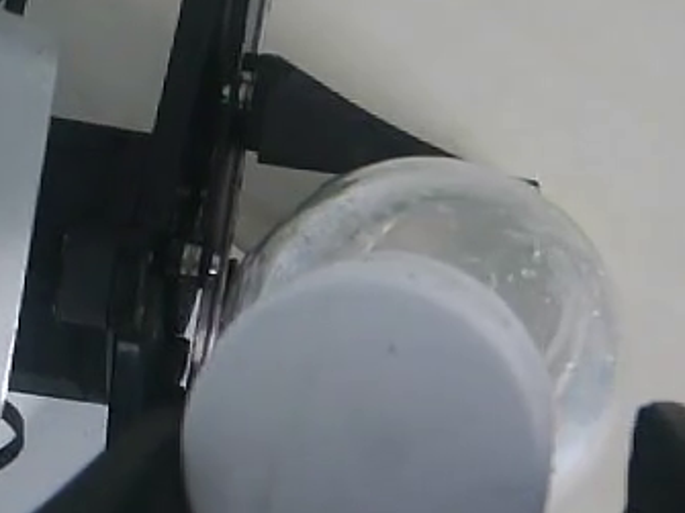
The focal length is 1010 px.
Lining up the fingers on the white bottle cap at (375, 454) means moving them 0.2 inches left and 0.5 inches up.
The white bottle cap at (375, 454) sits 4.0 inches from the camera.
